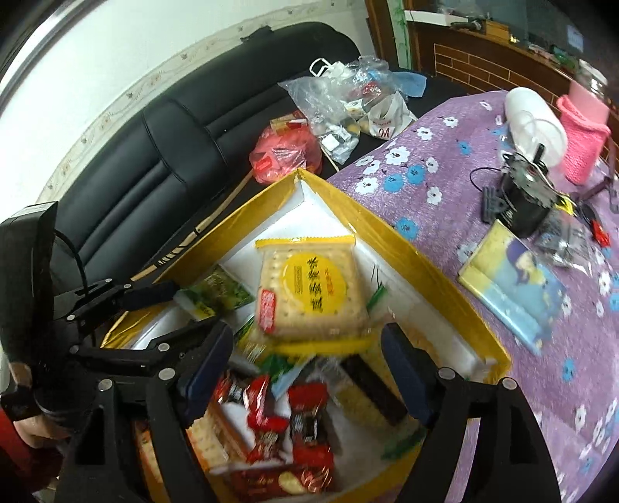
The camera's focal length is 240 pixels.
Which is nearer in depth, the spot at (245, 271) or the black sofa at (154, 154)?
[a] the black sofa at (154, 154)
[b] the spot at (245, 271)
[b] the spot at (245, 271)
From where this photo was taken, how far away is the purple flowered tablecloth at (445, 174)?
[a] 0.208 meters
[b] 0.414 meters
[a] 0.208 meters
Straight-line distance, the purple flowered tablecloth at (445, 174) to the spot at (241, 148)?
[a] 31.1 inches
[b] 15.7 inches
[a] 31.1 inches
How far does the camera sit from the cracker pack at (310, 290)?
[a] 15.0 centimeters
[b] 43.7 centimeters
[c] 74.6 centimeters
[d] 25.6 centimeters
[a] 15.0 centimeters
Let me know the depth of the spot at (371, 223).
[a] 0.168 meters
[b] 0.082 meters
[a] 0.168 meters
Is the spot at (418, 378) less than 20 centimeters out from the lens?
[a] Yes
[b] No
[a] Yes
